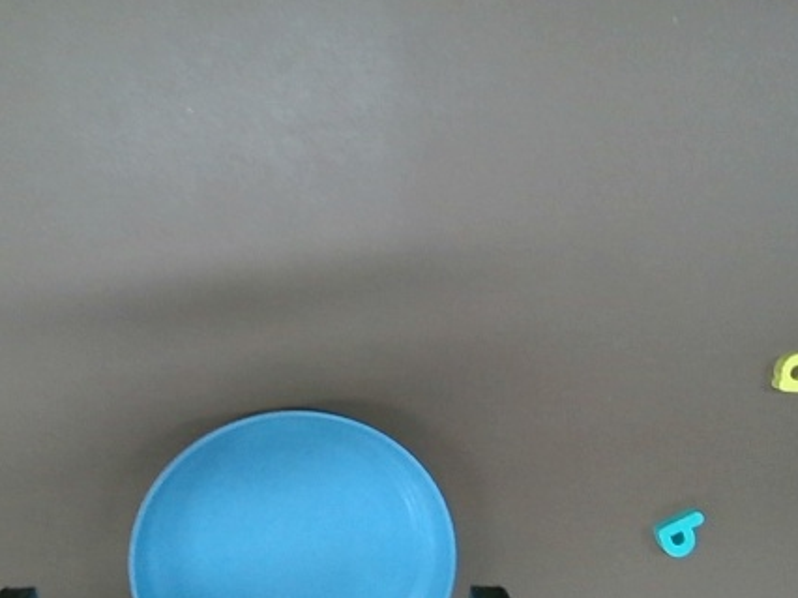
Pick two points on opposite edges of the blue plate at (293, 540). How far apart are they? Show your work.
Actual size ≈ 19.7 cm
Edges: (130, 559), (454, 559)
Size in pixels = 454 - 130 = 324 px
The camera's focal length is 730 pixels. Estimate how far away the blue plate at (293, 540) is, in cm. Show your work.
Depth = focal length × actual size / size in pixels = 730 × 19.7 / 324 = 44.4 cm
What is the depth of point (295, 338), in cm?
43.6
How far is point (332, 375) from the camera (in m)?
0.442
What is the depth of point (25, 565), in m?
0.455
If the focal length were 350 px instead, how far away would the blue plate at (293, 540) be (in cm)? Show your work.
Depth = focal length × actual size / size in pixels = 350 × 19.7 / 324 = 21.3 cm
